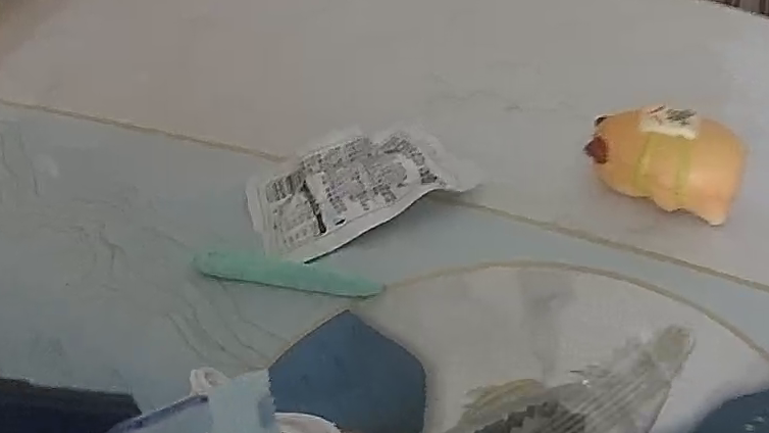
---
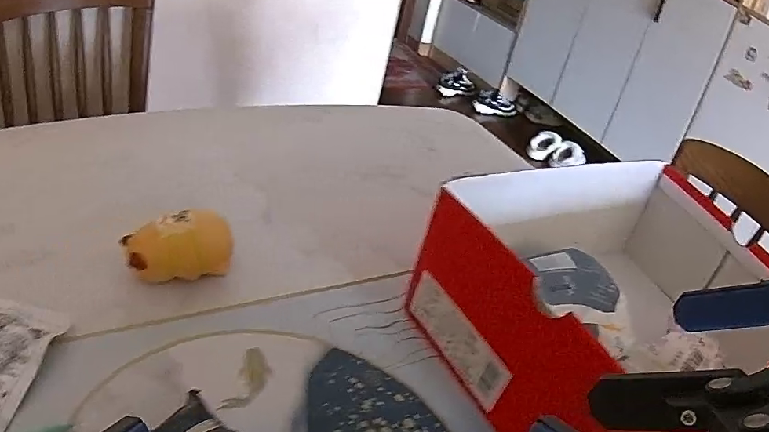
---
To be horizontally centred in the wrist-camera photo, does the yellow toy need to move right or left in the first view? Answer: left
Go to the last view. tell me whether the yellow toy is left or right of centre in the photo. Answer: left
